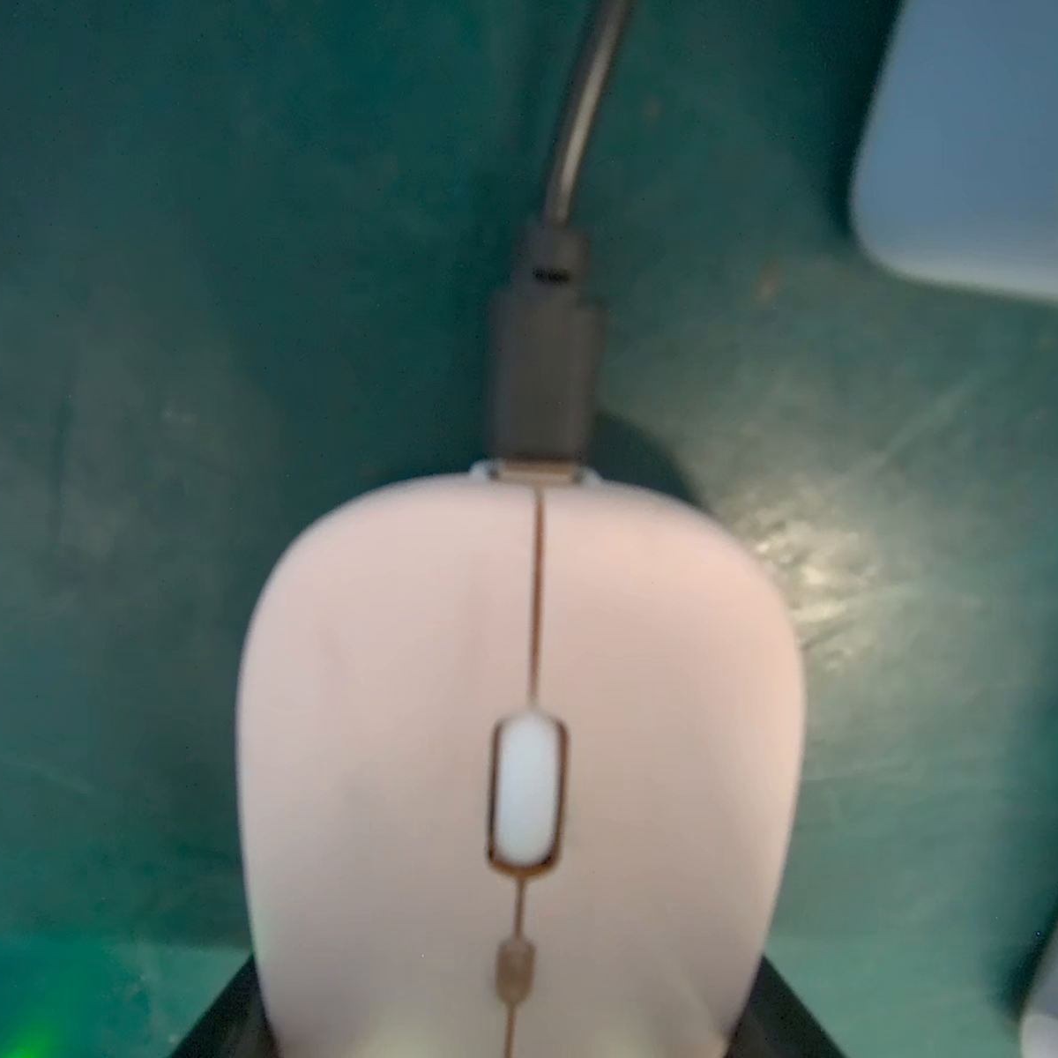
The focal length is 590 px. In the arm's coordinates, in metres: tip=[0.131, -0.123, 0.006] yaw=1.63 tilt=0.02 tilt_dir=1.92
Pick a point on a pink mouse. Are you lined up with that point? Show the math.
Pink mouse: pixel (520, 761)
Where the gripper would land: (499, 912)
Gap right in the picture ≈ 0.003 m
Gap up in the picture ≈ 0.045 m
Picture right, in the arm's axes = (cos(yaw), sin(yaw)) = (cos(1.63), sin(1.63)) = (-0.059, 0.998)
Picture up, in the arm's axes = (-sin(yaw), cos(yaw)) = (-0.998, -0.059)
Move = gap right · picture right + gap up · picture up = 0.003 · (-0.059, 0.998) + 0.045 · (-0.998, -0.059) = (-0.045, 0.000) m
Goal = tip + move = (0.131, -0.123) + (-0.045, 0.000) = (0.086, -0.123) m
Length of the move = √((-0.045)² + 0.000²) = 0.045 m
Lined up (within 0.02 m)? 0.045 ≥ 0.02, so no
